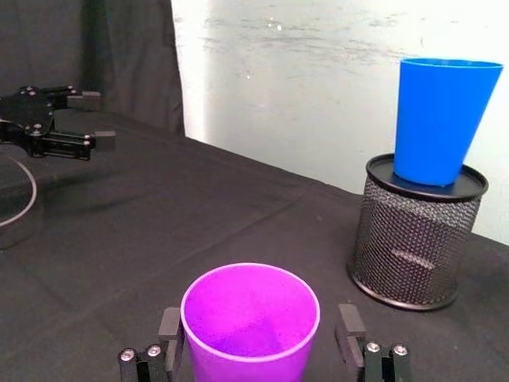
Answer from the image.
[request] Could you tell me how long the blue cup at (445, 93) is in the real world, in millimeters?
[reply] approx. 93 millimeters
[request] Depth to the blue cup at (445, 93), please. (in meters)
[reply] approx. 0.235 meters
